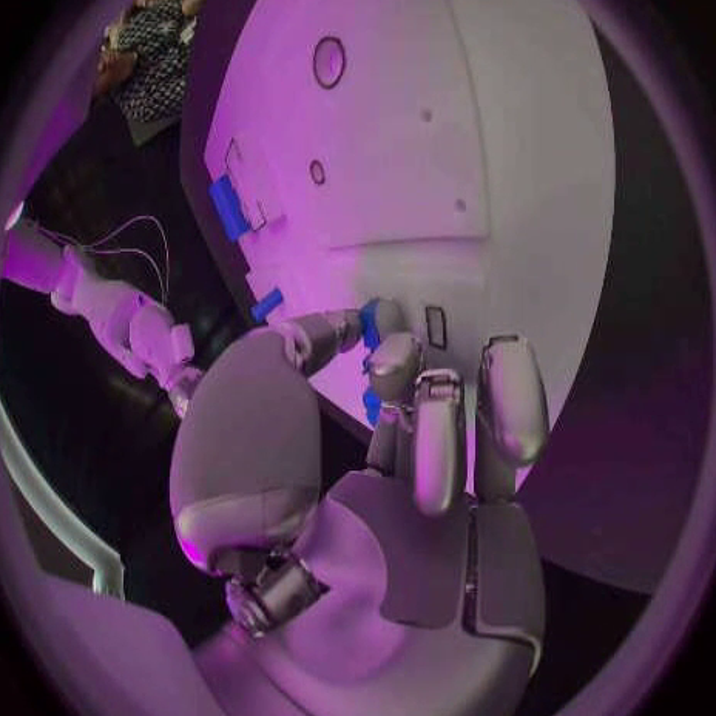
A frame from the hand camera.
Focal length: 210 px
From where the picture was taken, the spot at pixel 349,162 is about 3 inches away.
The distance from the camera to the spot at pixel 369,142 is 3 inches.
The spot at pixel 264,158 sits 5 inches from the camera.
